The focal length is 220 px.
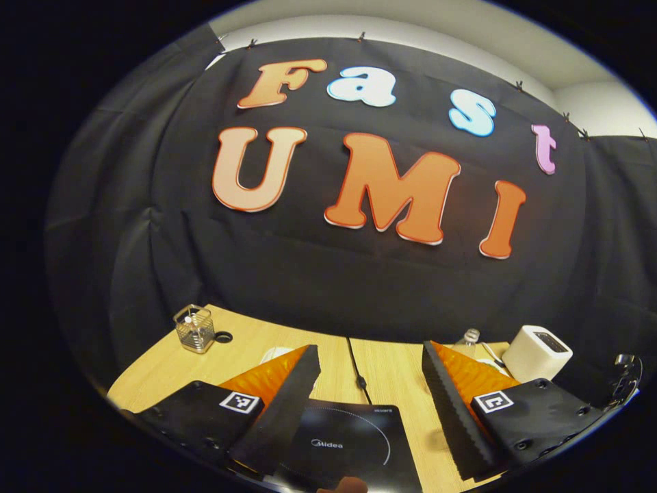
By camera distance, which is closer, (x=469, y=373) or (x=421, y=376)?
(x=469, y=373)

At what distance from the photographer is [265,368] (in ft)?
0.357

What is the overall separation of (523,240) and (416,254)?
1.458 ft

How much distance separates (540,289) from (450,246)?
56.6 centimetres

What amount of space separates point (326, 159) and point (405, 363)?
2.336 feet

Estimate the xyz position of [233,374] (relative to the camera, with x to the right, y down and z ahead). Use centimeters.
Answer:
(-23.8, 32.8, 39.2)

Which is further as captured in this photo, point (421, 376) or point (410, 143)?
point (410, 143)

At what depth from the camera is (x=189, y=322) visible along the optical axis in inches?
16.61

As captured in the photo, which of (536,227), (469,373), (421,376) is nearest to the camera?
(469,373)

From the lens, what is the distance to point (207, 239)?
69.3 centimetres

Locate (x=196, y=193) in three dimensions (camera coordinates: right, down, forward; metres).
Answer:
(-0.487, -0.212, 0.671)

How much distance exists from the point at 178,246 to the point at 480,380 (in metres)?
0.903

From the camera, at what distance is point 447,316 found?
65.3 cm

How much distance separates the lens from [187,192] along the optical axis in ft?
2.215

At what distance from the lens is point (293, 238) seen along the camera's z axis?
2.115 ft

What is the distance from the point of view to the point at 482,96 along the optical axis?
49.9cm

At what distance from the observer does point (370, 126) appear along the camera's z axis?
56.7 centimetres
